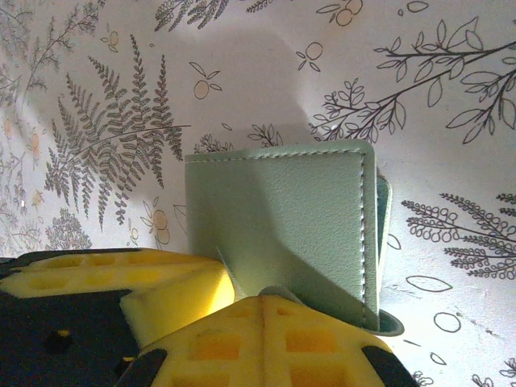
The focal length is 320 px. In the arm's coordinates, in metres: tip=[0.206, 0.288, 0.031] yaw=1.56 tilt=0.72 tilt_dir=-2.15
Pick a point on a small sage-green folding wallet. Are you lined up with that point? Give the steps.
Small sage-green folding wallet: pixel (293, 215)
Spot straight below the gripper: (303, 288)
Gap right in the image ≈ 0.007 m, after correcting for the viewing angle (in raw pixels, the point is left of the landing spot)
Gap up in the image ≈ 0.029 m
Image right, in the arm's axes = (cos(yaw), sin(yaw)) = (cos(1.56), sin(1.56)) = (0.011, 1.000)
Image up, in the arm's axes = (-sin(yaw), cos(yaw)) = (-1.000, 0.011)
Move = gap right · image right + gap up · image up = 0.007 · (0.011, 1.000) + 0.029 · (-1.000, 0.011) = (-0.029, 0.007) m
New position = tip + move = (0.206, 0.288) + (-0.029, 0.007) = (0.177, 0.295) m
Distance to move = √((-0.029)² + 0.007²) = 0.030 m
Lined up (within 0.02 m)? 0.030 ≥ 0.02, so no
